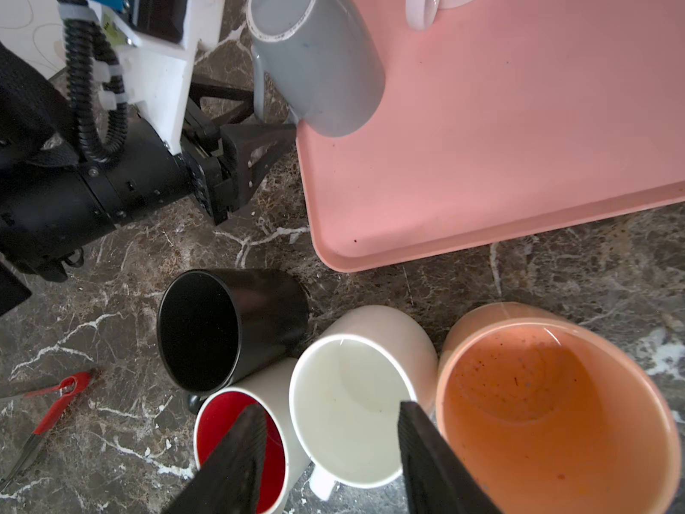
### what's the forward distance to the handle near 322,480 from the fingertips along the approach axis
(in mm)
42 millimetres

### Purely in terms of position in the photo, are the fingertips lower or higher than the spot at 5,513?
higher

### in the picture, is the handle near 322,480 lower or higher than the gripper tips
lower

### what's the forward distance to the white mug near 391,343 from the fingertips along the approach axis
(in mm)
66 millimetres

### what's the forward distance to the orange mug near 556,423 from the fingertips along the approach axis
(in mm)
55 millimetres

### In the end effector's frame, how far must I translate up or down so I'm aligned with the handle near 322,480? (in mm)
down: 117 millimetres

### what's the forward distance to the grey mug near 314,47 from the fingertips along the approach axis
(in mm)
164 millimetres

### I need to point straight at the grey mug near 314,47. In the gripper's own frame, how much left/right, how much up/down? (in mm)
left: 9 millimetres; up: 116 millimetres

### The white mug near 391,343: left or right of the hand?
right

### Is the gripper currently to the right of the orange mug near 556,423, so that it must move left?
no

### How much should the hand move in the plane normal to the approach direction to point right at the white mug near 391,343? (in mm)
right: 36 millimetres; down: 31 millimetres

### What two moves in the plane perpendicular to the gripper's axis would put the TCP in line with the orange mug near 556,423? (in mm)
right: 145 millimetres; down: 86 millimetres

